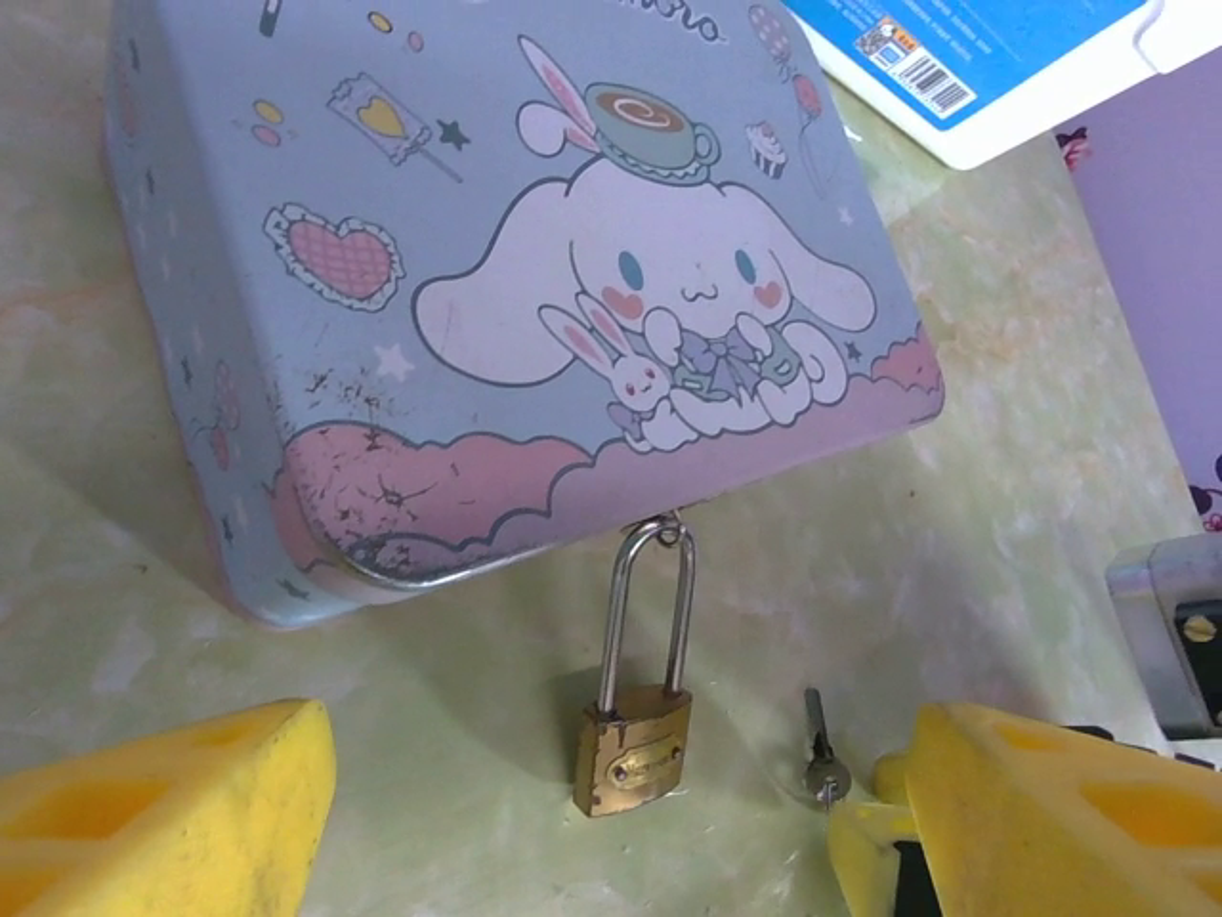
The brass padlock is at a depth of 179 mm.
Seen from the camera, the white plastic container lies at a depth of 370 mm.
